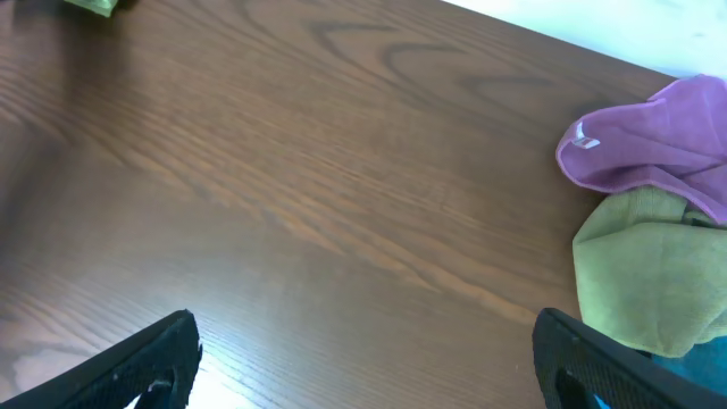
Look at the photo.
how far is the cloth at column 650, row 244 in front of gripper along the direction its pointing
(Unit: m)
0.235 m
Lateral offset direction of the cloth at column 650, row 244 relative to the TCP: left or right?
Right
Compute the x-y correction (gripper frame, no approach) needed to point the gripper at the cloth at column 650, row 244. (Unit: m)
0.279 m right, 0.113 m down
